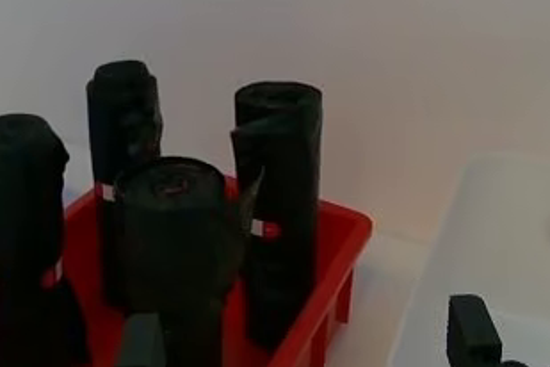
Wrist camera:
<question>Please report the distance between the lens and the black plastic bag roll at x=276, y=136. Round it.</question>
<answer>0.36 metres</answer>
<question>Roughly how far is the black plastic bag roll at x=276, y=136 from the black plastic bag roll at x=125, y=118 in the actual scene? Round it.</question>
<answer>0.09 metres</answer>
